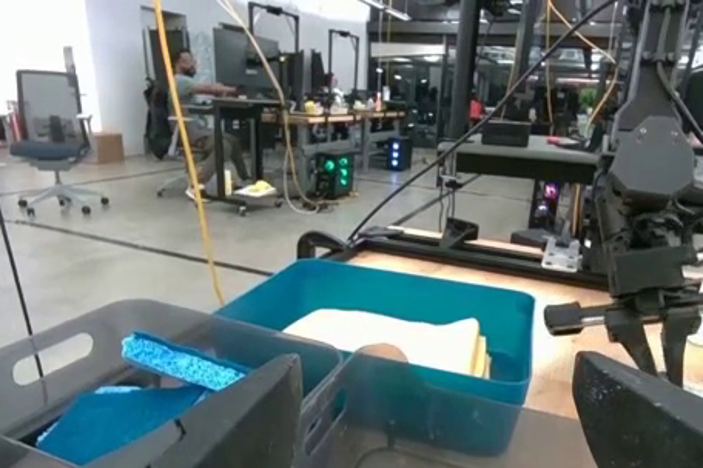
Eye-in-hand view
gripper lateral delta to the bright-blue sponge seen at column 179, row 362 = 13.5 centimetres to the left
end effector approach distance the bright-blue sponge seen at column 179, row 362 = 16.5 centimetres
